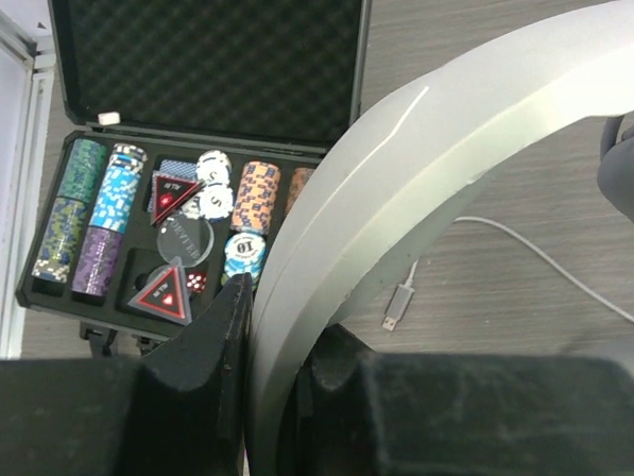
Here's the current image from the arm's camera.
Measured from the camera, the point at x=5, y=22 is 59.1 cm away.
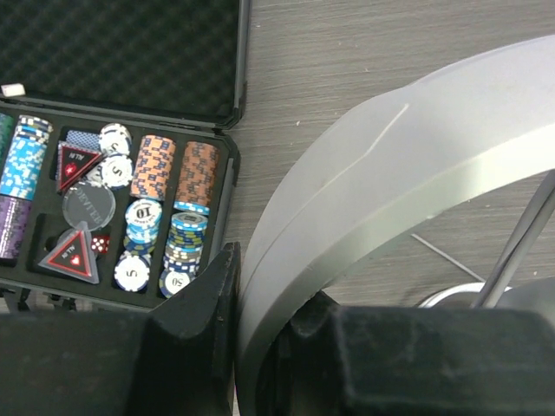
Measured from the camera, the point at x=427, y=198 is 6.4 cm away.
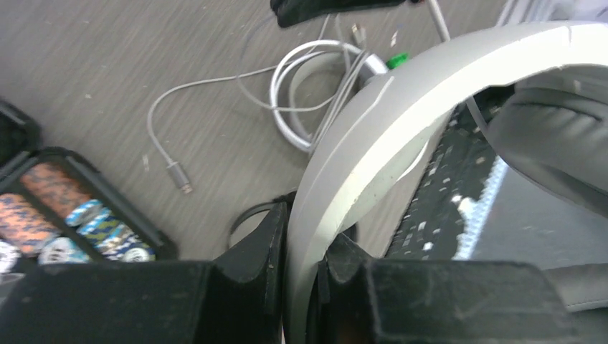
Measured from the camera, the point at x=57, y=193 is 35.1 cm away.
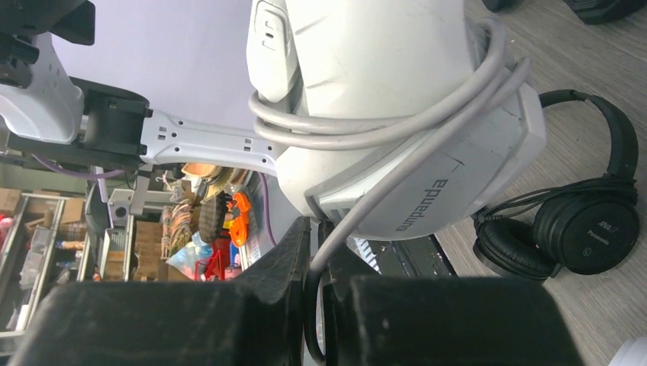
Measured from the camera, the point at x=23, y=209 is 312.8 cm away.
